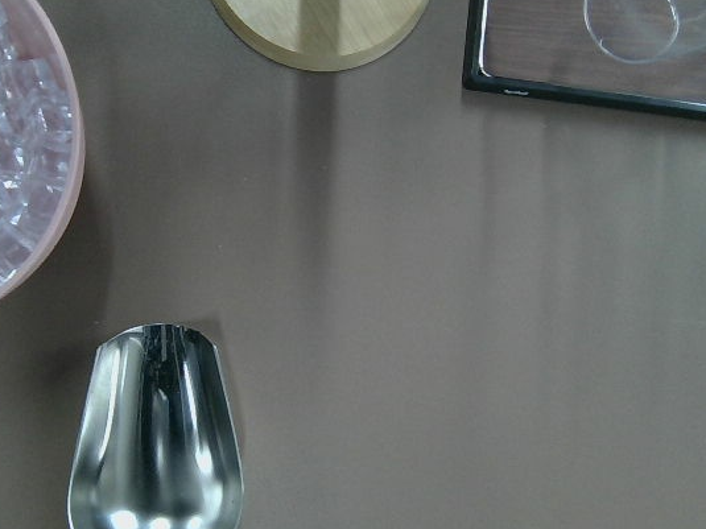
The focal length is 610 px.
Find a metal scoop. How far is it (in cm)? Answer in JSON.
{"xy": [155, 486], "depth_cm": 34.9}
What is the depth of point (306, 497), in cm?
39.1
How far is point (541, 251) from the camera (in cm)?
40.3
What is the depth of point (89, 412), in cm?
35.1
